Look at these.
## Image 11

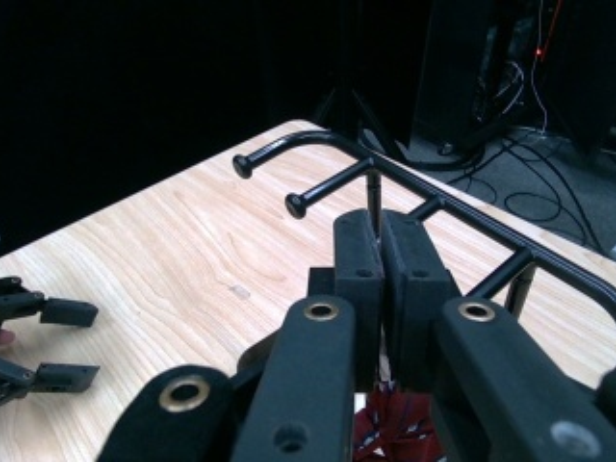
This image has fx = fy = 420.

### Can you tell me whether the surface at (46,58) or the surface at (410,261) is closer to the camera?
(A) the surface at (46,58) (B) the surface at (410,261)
(B)

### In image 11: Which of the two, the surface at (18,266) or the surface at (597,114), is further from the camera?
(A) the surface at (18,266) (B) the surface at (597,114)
(B)

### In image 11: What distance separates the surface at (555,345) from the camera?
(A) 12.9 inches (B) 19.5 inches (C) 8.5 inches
(A)

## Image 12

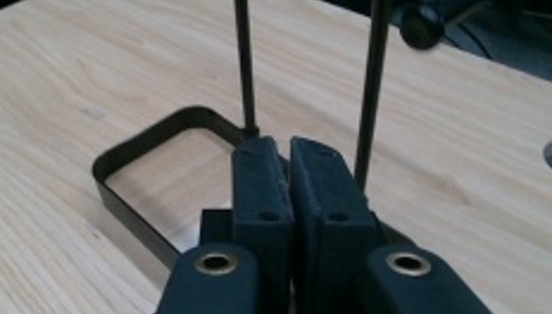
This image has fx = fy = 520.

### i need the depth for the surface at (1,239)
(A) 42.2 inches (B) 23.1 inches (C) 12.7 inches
(C)

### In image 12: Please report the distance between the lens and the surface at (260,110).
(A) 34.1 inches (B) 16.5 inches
(B)

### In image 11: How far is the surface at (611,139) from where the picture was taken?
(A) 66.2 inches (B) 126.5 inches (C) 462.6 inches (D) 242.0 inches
(A)

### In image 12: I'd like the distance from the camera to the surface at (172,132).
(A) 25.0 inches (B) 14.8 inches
(B)

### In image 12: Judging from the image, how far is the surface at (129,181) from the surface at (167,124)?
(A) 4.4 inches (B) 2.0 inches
(B)

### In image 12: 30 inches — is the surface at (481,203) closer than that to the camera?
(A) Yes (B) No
(A)

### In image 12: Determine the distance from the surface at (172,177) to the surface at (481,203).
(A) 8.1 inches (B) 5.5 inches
(A)

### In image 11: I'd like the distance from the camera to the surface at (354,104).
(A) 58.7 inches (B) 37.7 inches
(A)

